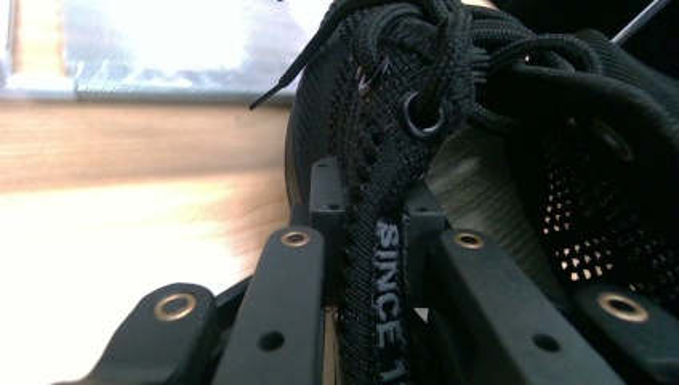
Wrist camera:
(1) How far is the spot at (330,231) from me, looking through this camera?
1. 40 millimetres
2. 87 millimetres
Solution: 2
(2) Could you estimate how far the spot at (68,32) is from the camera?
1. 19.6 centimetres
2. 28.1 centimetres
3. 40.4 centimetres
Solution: 1
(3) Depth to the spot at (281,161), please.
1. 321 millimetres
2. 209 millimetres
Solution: 2
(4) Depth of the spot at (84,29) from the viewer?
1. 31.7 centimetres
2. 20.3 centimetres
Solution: 2
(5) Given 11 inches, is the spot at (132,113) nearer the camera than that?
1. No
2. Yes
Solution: 2
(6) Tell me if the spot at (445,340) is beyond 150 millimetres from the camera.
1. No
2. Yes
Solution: 1
